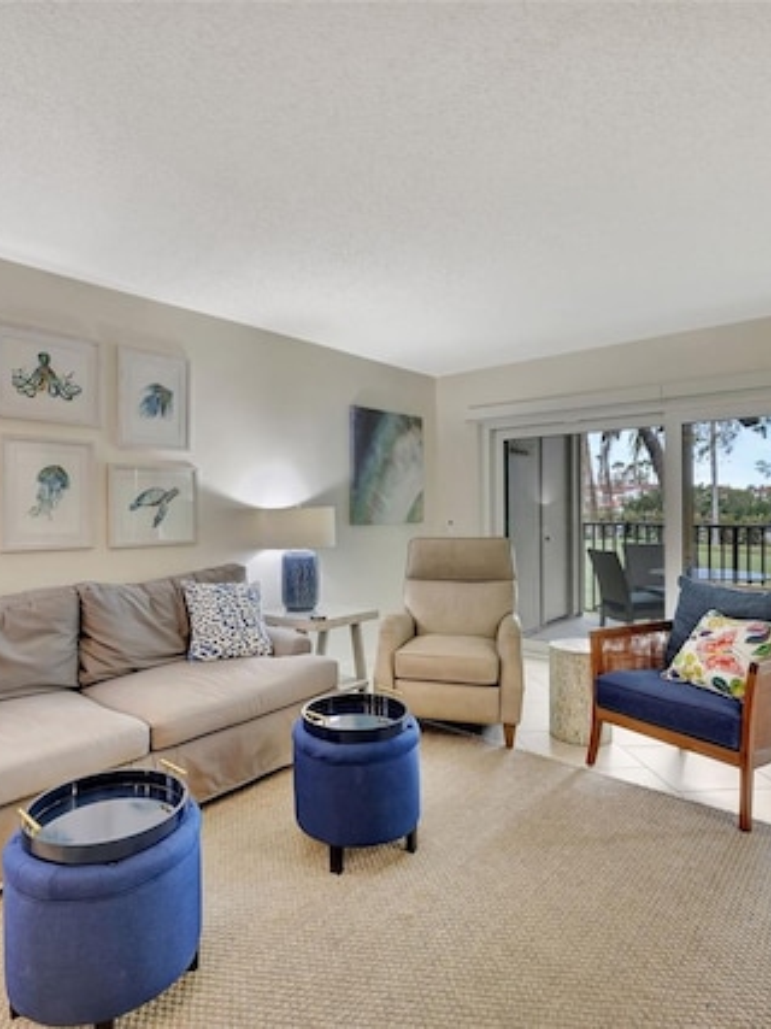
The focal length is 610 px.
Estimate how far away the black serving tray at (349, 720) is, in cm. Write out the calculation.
Edge pixels: (300, 720), (409, 714)
Actual size ~ 40.4 cm
Apparent size = sqrt((409 - 300)**2 + (720 - 714)**2) = 109 px
Distance = focal length * actual size / apparent size = 610 * 40.4 / 109 = 226.1 cm
